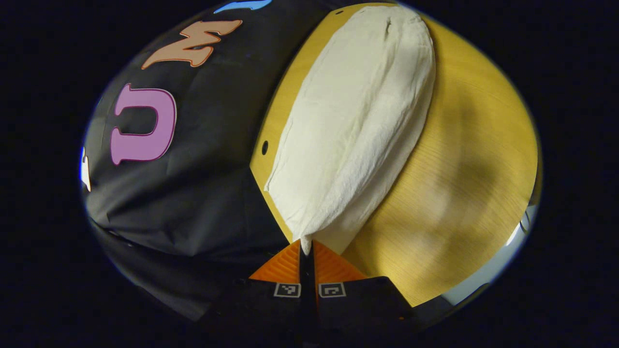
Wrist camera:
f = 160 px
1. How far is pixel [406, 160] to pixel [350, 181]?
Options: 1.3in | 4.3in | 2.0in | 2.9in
2.9in
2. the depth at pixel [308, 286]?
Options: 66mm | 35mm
66mm
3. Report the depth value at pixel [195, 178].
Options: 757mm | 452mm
452mm
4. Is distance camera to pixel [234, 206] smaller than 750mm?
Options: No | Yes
Yes
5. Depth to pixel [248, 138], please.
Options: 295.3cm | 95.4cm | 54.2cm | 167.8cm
54.2cm
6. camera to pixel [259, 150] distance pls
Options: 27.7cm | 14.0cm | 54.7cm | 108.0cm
54.7cm
